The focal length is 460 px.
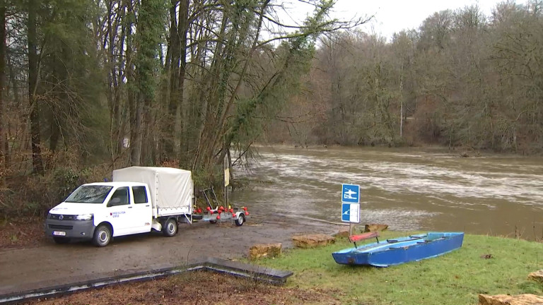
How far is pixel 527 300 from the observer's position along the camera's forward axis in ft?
16.7

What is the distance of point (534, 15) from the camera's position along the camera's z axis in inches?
2393

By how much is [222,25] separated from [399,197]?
14300mm

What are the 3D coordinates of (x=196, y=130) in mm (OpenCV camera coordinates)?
(-4078, -1179, 25078)

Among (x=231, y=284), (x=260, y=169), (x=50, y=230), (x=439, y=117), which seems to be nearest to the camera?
(x=231, y=284)

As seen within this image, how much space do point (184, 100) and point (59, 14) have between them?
34.6 feet

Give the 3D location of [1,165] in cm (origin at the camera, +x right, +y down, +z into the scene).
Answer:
(-795, 39, 1352)

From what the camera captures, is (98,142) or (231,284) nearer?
(231,284)

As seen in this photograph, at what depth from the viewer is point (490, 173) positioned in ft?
128

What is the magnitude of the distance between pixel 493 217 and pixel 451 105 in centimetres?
5568

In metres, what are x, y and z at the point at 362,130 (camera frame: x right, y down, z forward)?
(15.77, -3.74, 79.62)

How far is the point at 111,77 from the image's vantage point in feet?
75.4

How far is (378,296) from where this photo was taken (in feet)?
22.3

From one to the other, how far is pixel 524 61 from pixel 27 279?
64.3 meters

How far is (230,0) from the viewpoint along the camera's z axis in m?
22.3

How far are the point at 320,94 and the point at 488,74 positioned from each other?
143 ft

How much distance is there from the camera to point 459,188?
99.3 ft

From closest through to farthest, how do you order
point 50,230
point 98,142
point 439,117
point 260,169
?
point 50,230 → point 98,142 → point 260,169 → point 439,117

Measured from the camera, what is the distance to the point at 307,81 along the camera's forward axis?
2670 cm

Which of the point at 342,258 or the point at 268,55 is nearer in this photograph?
the point at 342,258

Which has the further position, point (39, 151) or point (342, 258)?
point (39, 151)

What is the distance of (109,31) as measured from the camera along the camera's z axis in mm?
23828

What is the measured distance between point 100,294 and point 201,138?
17.8 metres
